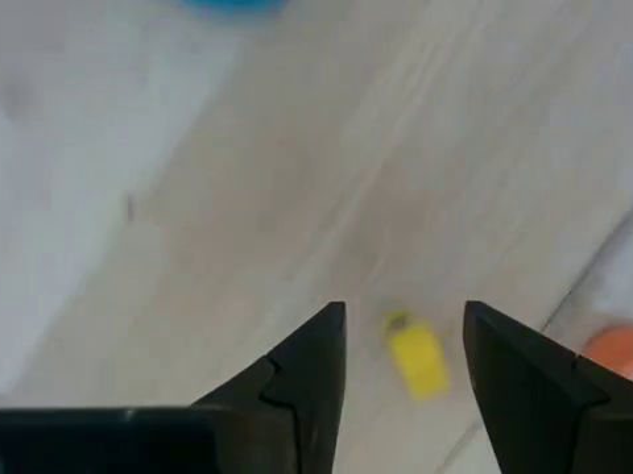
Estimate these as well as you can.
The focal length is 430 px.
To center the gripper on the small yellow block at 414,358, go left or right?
right
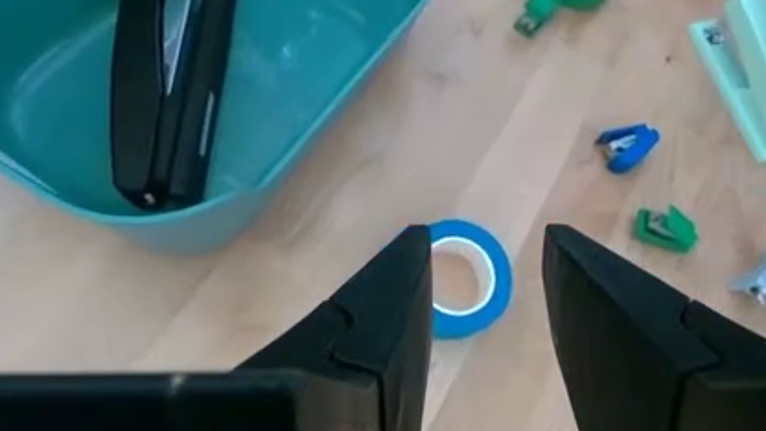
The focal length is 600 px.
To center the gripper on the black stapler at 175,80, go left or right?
left
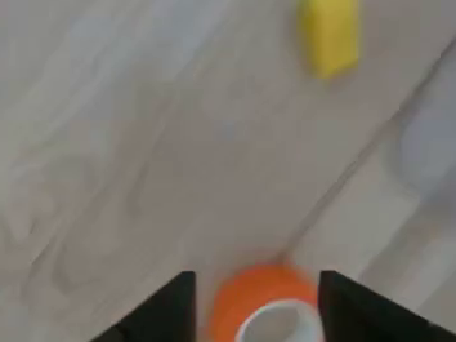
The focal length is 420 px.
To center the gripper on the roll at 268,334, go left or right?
right
